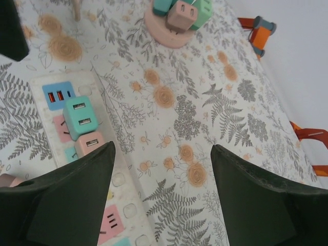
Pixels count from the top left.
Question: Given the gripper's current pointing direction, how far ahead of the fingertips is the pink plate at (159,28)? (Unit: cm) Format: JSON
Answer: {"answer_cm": 28.3}

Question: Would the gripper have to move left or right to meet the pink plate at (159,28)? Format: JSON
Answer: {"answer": "left"}

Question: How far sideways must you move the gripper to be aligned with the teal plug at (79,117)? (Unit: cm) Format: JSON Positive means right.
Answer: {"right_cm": -8.9}

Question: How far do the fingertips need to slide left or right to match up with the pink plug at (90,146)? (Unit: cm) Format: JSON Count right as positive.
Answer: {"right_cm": -7.7}

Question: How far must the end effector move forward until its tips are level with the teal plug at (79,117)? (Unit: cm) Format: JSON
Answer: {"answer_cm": 5.8}

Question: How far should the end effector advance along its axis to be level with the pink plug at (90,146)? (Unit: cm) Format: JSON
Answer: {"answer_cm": 3.4}

